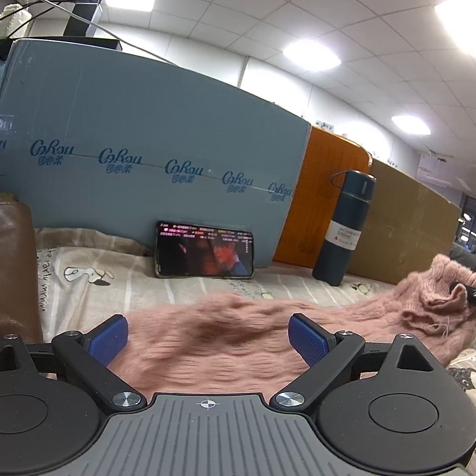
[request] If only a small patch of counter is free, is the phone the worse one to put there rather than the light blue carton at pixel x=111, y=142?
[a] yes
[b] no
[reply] [b]
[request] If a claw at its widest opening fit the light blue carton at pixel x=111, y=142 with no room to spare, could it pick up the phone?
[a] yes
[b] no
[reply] [a]
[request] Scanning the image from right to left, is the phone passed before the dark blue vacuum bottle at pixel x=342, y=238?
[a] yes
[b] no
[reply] [b]
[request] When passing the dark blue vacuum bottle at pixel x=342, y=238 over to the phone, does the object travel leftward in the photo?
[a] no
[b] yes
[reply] [b]
